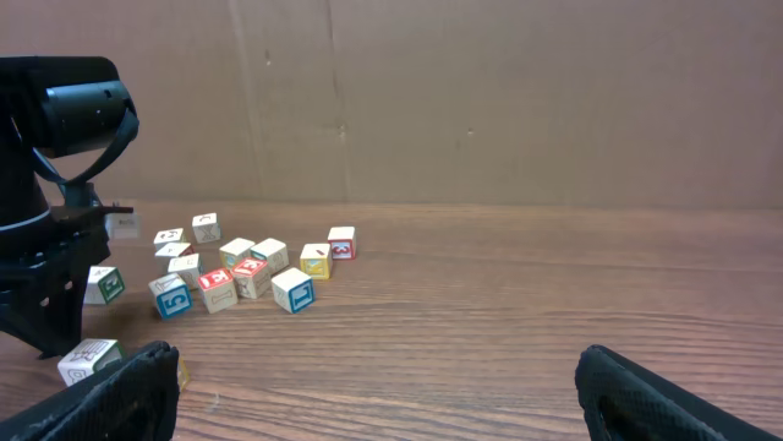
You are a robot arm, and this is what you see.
Fingertips: closer than 0.6m to the A-lettered cube near (215, 282)? (yes/no)
Yes.
If the gripper were to line up with the animal cube near (96, 353), would it shift left or right?
Left.
State the distance between the gripper fingertips and the lettered cube near (316, 251). Answer in m.
About 0.366m.
